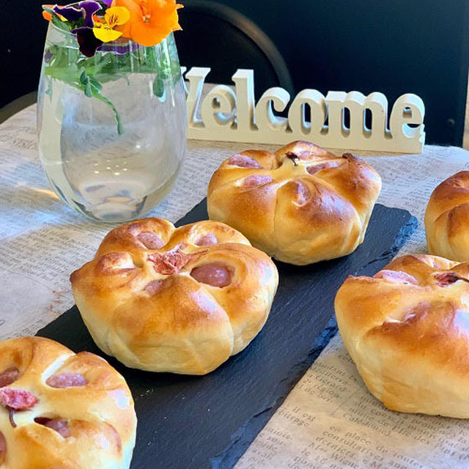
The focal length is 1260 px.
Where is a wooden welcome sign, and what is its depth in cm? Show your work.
Position in the image: (320, 126)
Edges: (188, 106), (423, 128)
Apparent size = √((423 − 188)² + (128 − 106)²) = 236 px
Actual size ≈ 16.7 cm
Depth = focal length × actual size / apparent size = 1260 × 16.7 / 236 = 89.2 cm
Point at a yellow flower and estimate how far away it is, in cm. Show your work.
Position in the image: (111, 23)
Edges: (97, 38), (125, 8)
Apparent size = √((125 − 97)² + (38 − 8)²) = 41 px
Actual size ≈ 2.3 cm
Depth = focal length × actual size / apparent size = 1260 × 2.3 / 41 = 70.7 cm
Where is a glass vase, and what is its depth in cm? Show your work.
Position in the image: (111, 124)
Edges: (103, 45), (119, 220)
Apparent size = √((119 − 103)² + (220 − 45)²) = 176 px
Actual size ≈ 10.8 cm
Depth = focal length × actual size / apparent size = 1260 × 10.8 / 176 = 77.3 cm
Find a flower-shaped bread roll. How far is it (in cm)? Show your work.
Position in the image: (174, 294)
Edges: (75, 297), (275, 290)
Apparent size = √((275 − 75)² + (297 − 290)²) = 200 px
Actual size ≈ 10.7 cm
Depth = focal length × actual size / apparent size = 1260 × 10.7 / 200 = 67.4 cm
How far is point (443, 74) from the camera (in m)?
1.110
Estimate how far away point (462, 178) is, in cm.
75.3
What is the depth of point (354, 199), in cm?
75.0
